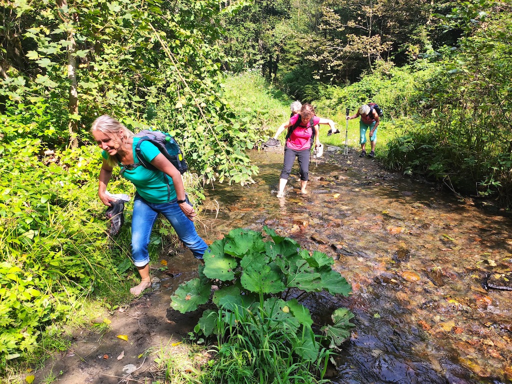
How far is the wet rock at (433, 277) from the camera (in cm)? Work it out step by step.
Opposite edges: (427, 270), (442, 286)
Real span ≈ 28.8 cm
Apparent span = √((442 − 427)² + (286 − 270)²) = 22 px
Focal length ≈ 300 px
Depth = focal length × real span / apparent span = 300 × 28.8 / 22 = 392.7 cm
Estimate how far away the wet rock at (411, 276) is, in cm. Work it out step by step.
Opposite edges: (401, 274), (420, 278)
Real span ≈ 25.9 cm
Apparent span = √((420 − 401)² + (278 − 274)²) = 19 px
Depth = focal length × real span / apparent span = 300 × 25.9 / 19 = 408.9 cm
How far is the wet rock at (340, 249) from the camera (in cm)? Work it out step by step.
Opposite edges: (330, 246), (353, 252)
Real span ≈ 35.7 cm
Apparent span = √((353 − 330)² + (252 − 246)²) = 24 px
Depth = focal length × real span / apparent span = 300 × 35.7 / 24 = 446.2 cm
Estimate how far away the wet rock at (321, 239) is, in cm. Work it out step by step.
Opposite edges: (311, 235), (328, 243)
Real span ≈ 31.8 cm
Apparent span = √((328 − 311)² + (243 − 235)²) = 19 px
Depth = focal length × real span / apparent span = 300 × 31.8 / 19 = 502.1 cm
